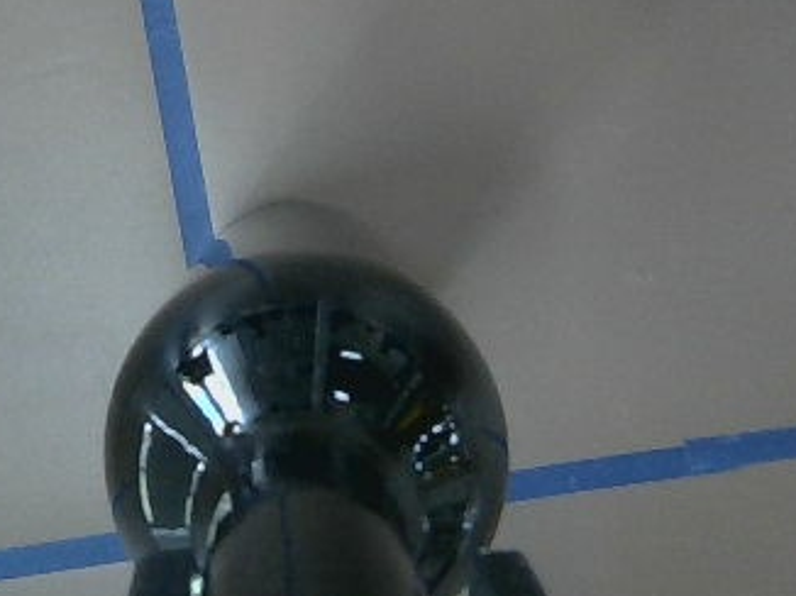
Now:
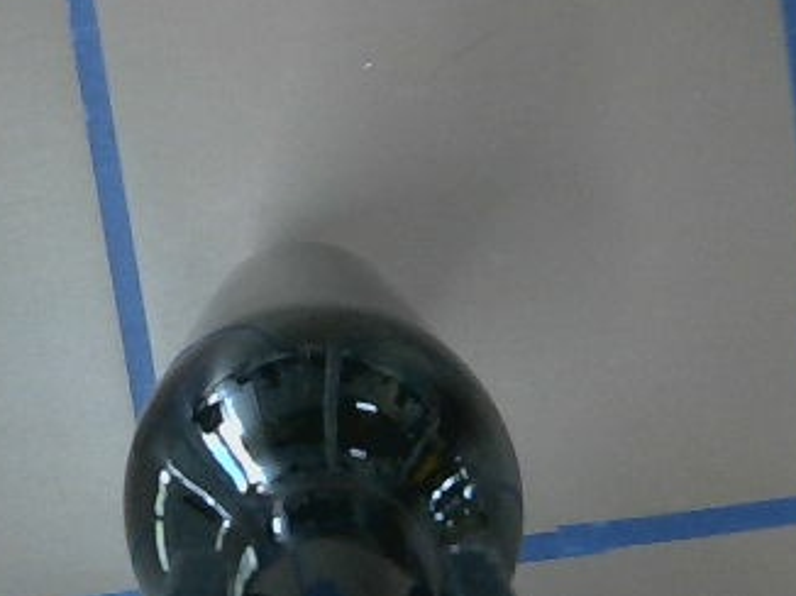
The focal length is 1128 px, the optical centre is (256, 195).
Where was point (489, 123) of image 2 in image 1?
out of view
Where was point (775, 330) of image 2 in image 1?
out of view
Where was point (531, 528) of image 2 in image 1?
[647, 443]
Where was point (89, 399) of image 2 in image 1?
[139, 300]
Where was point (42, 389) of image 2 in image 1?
[85, 289]
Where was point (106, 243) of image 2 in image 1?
[159, 118]
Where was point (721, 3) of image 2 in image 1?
out of view
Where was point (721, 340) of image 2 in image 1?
out of view
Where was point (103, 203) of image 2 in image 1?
[156, 73]
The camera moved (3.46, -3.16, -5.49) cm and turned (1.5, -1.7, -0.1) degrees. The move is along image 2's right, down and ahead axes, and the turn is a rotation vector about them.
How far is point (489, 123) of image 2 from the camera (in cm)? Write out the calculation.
Same point in image 1: out of view, so can't triangulate
Estimated depth ≈ 39.2 cm
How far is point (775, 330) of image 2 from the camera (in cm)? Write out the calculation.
Same point in image 1: out of view, so can't triangulate
Estimated depth ≈ 38.9 cm
